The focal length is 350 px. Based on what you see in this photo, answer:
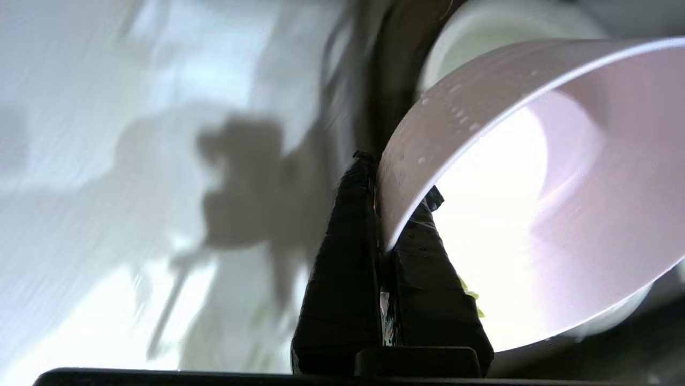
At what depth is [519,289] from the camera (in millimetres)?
176

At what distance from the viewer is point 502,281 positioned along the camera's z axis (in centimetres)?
18.0
